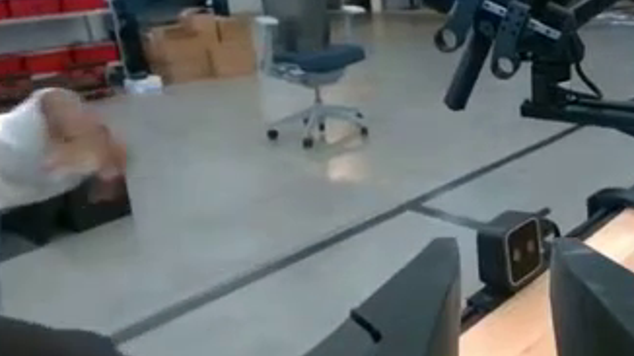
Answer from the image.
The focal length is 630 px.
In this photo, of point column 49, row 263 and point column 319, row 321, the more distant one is point column 49, row 263.
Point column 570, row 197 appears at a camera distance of 258 centimetres.
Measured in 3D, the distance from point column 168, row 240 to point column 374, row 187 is 93 centimetres.
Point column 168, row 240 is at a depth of 278 centimetres.
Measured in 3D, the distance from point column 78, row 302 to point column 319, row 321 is 91 centimetres.
